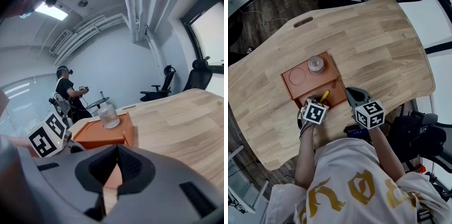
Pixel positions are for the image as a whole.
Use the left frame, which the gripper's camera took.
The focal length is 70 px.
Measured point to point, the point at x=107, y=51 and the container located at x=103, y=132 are 2.283 m apart.
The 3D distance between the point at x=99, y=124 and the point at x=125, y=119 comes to 0.141 m.
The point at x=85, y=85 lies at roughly 2.226 m from the camera.
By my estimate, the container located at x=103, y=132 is 0.240 m from the camera.
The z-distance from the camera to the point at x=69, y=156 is 0.072 m.
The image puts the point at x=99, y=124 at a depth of 0.318 m.
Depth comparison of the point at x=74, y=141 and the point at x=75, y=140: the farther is the point at x=75, y=140.
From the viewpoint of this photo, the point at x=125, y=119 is 0.236 m away.
